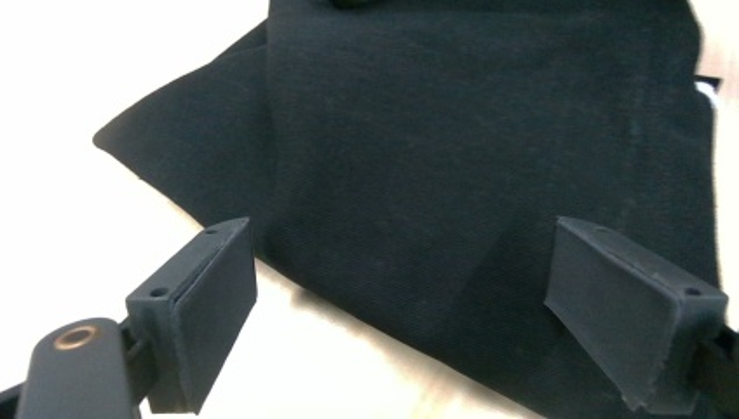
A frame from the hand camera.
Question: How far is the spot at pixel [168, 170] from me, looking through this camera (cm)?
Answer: The depth is 14.5cm.

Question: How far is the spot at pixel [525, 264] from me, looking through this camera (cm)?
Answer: The depth is 12.3cm.

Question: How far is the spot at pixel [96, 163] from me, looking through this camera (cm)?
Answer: The depth is 15.3cm.

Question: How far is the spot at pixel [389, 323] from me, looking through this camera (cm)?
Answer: The depth is 11.2cm.

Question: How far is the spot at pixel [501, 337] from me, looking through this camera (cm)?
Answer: The depth is 10.8cm.

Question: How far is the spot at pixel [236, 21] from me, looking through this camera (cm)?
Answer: The depth is 21.0cm.

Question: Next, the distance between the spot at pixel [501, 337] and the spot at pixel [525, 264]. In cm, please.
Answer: Around 2.7cm, point to point.

